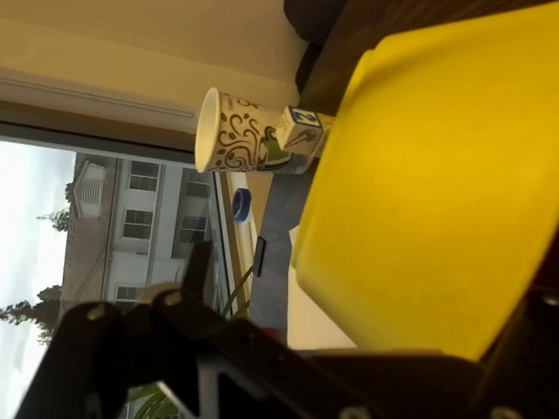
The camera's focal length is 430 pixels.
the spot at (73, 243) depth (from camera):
123.5 centimeters
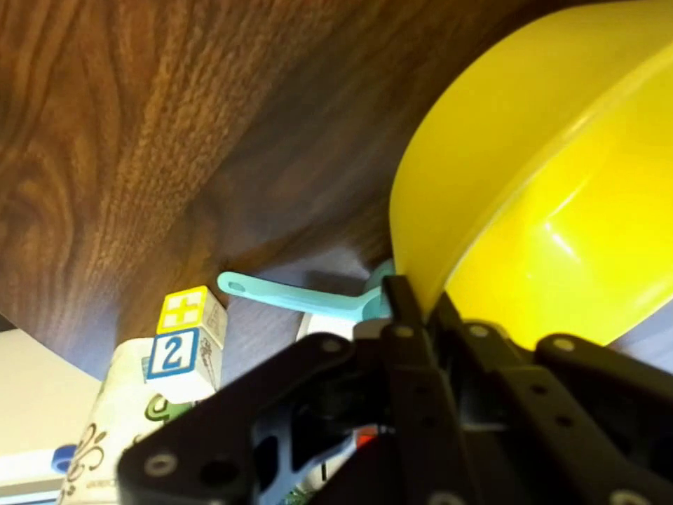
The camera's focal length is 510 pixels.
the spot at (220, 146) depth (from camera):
23.6 centimeters
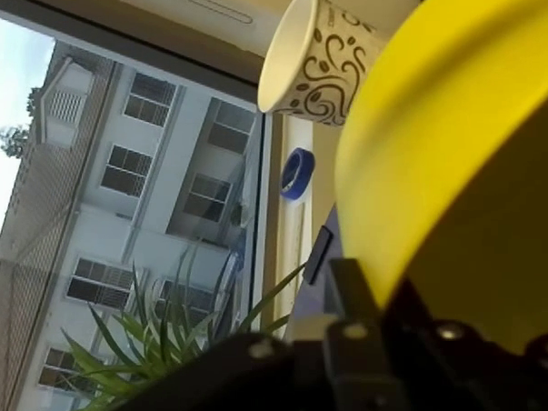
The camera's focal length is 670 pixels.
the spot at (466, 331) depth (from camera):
12.9 centimeters
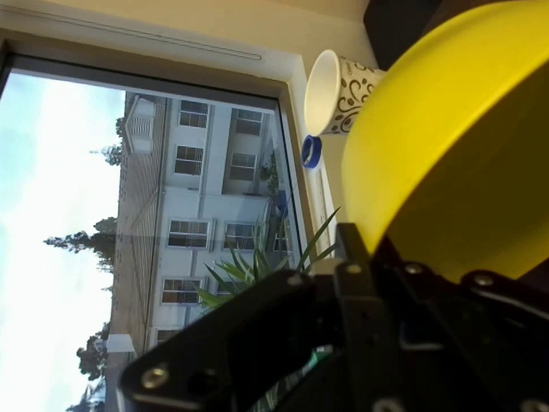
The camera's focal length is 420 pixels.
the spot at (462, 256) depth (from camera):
25.0 centimeters
